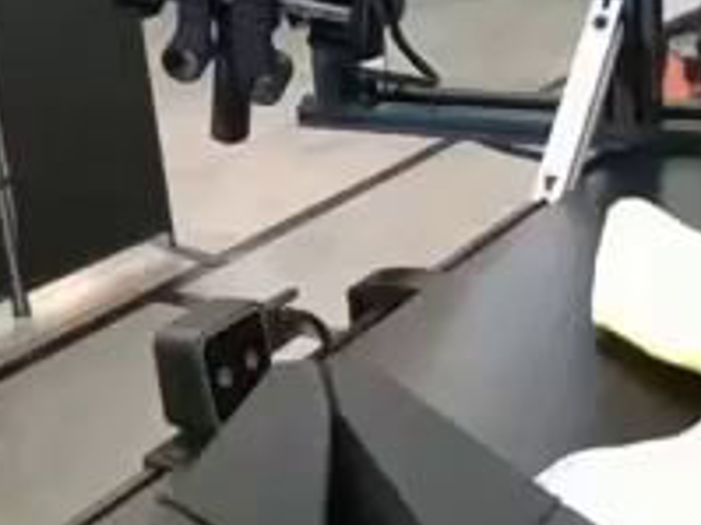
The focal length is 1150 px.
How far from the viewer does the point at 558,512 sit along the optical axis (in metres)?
0.07

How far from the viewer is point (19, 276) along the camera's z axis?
2.77 metres

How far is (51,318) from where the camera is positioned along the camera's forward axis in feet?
9.08

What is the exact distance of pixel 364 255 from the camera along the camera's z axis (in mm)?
3028

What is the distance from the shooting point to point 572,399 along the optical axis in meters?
0.50

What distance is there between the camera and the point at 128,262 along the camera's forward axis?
3071 mm

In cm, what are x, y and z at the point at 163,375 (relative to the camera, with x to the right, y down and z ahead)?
(-8.0, 4.7, 47.6)

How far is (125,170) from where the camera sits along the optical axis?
3.00m

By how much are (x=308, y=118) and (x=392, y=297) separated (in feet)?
1.20

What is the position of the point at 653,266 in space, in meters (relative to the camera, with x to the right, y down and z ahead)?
(0.130, 0.001, 0.524)

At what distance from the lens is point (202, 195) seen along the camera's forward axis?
3560mm

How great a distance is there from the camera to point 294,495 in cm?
7.6

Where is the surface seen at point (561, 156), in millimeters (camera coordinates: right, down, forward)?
(131, -68, 751)
